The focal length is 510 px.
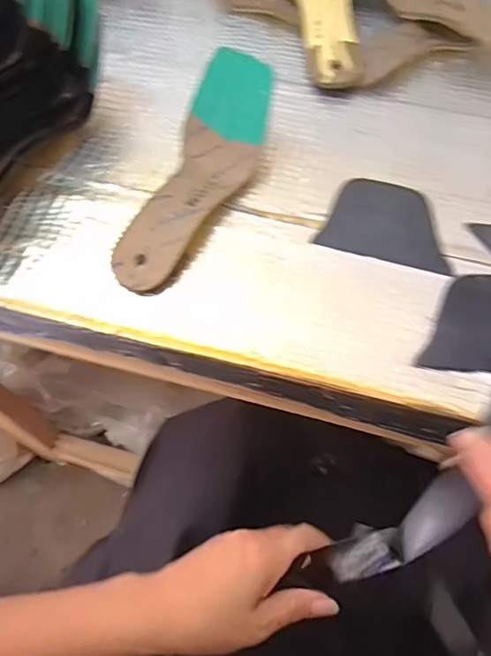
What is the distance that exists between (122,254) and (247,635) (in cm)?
29.8

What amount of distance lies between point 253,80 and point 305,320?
22.7cm

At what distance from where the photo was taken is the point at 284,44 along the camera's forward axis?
562 mm

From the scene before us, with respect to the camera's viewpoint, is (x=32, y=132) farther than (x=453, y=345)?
Yes

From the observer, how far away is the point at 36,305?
425 millimetres

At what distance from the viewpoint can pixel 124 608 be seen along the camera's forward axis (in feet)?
1.068

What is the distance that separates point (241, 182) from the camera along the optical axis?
0.471m

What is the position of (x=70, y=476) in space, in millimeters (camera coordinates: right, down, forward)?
(-354, 300, 1027)

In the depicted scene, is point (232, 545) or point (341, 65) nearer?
point (232, 545)

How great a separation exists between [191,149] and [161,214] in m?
0.081

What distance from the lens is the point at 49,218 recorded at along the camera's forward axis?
45.8 centimetres

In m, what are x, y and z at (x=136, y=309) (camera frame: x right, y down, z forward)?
(-0.090, -0.015, 0.419)

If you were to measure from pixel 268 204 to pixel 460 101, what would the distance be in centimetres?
23.8

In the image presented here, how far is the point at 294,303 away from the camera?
0.423 m

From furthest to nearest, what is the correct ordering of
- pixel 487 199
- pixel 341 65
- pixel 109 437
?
pixel 109 437 → pixel 341 65 → pixel 487 199

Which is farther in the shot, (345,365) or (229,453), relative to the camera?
(229,453)

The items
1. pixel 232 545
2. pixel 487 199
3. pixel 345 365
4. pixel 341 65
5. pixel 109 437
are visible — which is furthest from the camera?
pixel 109 437

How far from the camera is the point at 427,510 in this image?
0.314m

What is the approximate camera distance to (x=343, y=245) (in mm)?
444

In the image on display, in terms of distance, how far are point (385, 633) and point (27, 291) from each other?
0.403 metres

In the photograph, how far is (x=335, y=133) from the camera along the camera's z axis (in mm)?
499

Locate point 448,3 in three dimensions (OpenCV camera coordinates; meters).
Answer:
(0.218, -0.349, 0.548)

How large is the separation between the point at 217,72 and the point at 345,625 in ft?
1.634
